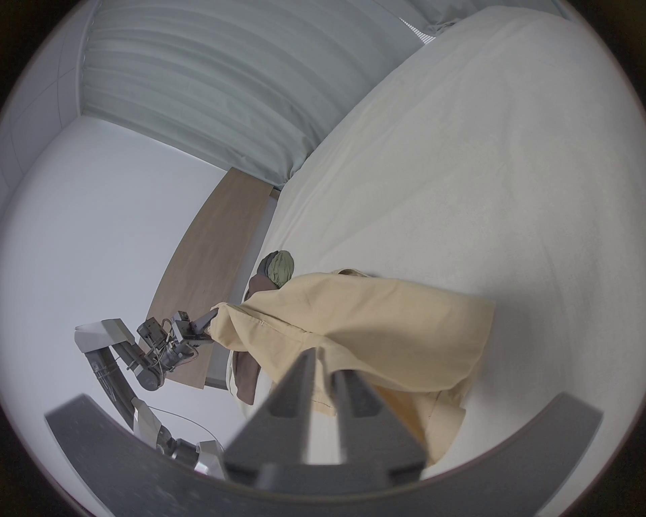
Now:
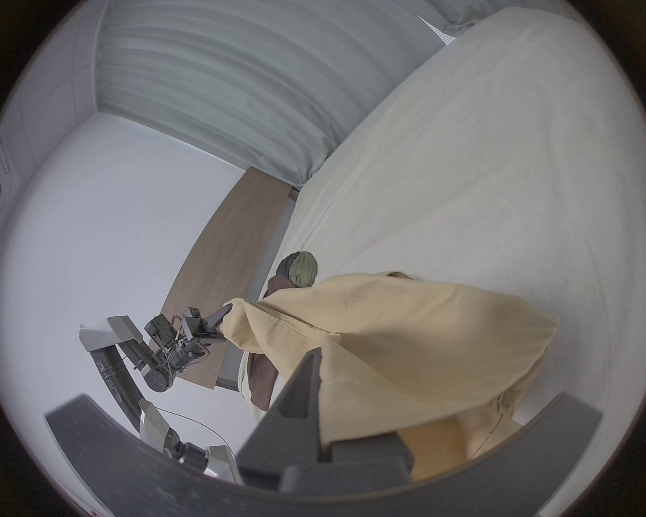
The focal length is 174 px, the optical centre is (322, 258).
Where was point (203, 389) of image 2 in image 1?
[193, 390]
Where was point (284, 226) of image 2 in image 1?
[266, 226]
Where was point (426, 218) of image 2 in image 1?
[384, 218]
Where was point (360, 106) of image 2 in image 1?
[339, 106]
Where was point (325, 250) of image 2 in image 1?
[300, 249]
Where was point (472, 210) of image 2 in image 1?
[425, 208]
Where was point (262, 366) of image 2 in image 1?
[245, 362]
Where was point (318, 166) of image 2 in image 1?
[298, 165]
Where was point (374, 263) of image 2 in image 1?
[340, 260]
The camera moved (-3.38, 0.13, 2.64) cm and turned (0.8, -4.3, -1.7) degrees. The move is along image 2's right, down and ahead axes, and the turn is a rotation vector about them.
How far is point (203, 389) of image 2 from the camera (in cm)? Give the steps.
In image 1: (193, 390)
Lens distortion: too large to triangulate
Depth by eye ≈ 63.3 cm
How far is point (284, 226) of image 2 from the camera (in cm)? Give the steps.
In image 1: (266, 226)
Lens distortion: small
Corrected for the turn = (266, 226) rotated by (-0.8, 4.3, 1.7) degrees = (281, 228)
Shift in x = 281 - 284 = -3 px, too small to triangulate
Depth by eye ≈ 124.3 cm
